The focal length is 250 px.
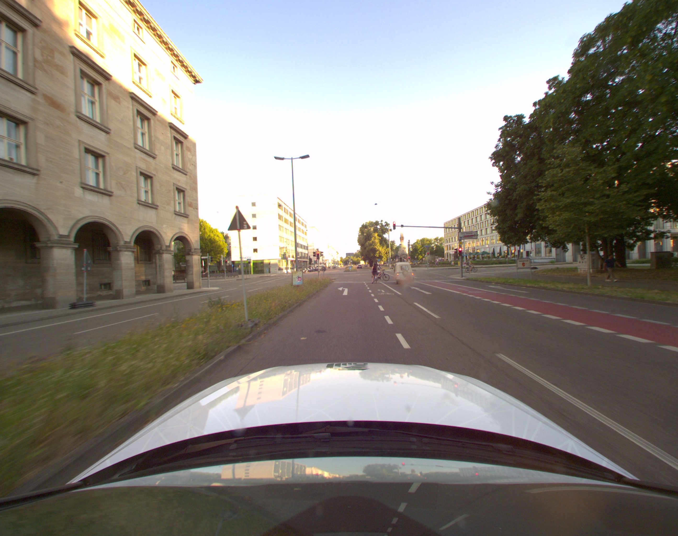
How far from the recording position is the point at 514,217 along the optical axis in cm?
2123

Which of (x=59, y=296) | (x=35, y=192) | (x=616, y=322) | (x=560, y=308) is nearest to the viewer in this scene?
(x=616, y=322)

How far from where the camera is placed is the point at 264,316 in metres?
6.40

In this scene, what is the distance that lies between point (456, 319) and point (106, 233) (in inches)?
805

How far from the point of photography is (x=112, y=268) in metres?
16.3

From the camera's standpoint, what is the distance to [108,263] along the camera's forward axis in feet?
62.2

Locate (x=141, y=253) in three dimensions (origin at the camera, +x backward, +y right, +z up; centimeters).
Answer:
(-2226, -1780, 109)

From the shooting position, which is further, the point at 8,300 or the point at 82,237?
the point at 82,237

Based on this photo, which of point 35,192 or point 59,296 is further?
point 59,296

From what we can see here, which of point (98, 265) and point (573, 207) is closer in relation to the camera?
point (573, 207)

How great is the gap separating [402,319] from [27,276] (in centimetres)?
2068

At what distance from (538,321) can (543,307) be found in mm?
2424

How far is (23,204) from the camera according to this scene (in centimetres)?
1153

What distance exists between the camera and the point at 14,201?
1120cm

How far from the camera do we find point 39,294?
48.5ft

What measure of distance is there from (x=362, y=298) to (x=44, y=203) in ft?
52.8

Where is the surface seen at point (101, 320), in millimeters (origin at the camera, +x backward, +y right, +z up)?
(-9365, -8955, -1980)

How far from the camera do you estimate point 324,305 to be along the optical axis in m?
9.95

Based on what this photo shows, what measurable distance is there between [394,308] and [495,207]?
1722 cm

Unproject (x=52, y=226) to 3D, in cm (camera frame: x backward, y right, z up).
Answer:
(-1262, -1449, 197)

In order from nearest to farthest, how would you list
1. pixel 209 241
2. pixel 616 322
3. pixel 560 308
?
pixel 616 322
pixel 560 308
pixel 209 241

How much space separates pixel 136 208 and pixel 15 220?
5.39m

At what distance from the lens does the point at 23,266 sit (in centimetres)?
1408
